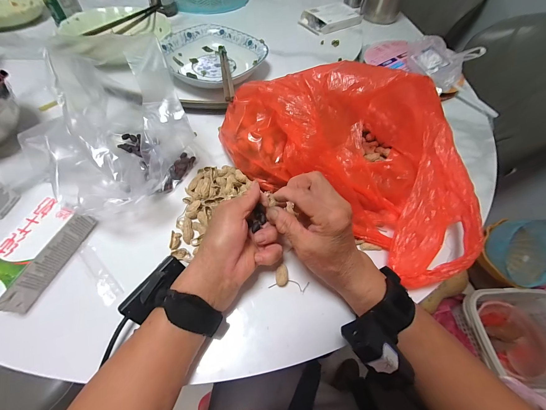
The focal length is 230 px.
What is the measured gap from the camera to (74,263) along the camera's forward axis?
28.0 cm

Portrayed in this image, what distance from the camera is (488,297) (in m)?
1.003

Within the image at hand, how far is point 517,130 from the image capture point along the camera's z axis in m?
0.969

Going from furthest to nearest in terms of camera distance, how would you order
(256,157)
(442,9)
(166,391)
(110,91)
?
(442,9)
(110,91)
(256,157)
(166,391)

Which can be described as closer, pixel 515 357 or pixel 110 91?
pixel 110 91

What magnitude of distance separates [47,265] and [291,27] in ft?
2.251

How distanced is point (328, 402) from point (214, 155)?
18.39 inches

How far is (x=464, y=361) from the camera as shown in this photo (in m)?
0.222

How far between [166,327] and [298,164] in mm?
208

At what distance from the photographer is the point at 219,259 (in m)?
0.223

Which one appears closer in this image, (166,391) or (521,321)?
(166,391)

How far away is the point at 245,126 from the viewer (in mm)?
320

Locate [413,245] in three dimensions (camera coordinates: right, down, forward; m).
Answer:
(0.177, 0.051, 0.295)

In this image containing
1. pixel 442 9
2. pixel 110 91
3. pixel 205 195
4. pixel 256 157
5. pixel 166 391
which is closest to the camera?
pixel 166 391

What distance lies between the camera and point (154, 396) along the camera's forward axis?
0.188 m

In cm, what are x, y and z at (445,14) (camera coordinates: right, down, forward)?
(73.0, -80.6, 98.9)

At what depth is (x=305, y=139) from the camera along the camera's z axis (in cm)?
25.7

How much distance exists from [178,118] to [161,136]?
0.094 feet

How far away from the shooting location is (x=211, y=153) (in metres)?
0.391

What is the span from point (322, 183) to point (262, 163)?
9.9 cm

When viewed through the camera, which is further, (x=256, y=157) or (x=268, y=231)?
(x=256, y=157)

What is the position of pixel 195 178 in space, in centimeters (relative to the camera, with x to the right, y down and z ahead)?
(-11.6, -4.0, 35.0)

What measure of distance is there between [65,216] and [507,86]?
1.447 meters
